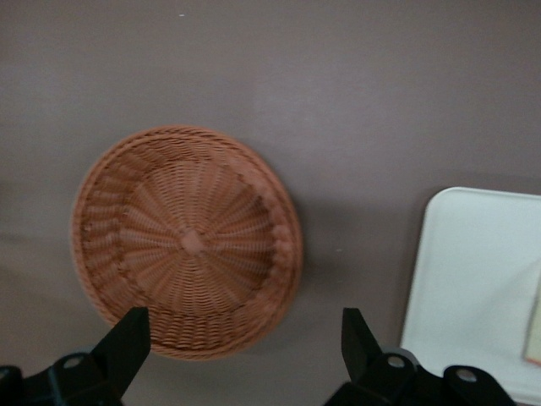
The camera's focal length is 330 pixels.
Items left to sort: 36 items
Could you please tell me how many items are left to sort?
There are 36 items left to sort.
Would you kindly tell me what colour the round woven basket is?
The round woven basket is reddish-brown.
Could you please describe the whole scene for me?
A round, reddish-brown woven basket sits on a plain grey surface, with a white tray partly visible to its right. A pale item is partly visible on the tray at the edge of the view. Two black gripper fingers reach in from the bottom.
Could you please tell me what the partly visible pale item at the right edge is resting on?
On the white tray
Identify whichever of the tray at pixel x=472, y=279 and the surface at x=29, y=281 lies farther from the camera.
the surface at x=29, y=281
